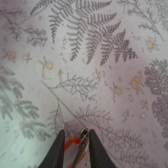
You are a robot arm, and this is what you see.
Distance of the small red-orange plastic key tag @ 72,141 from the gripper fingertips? I'd put it at 0.5 inches.
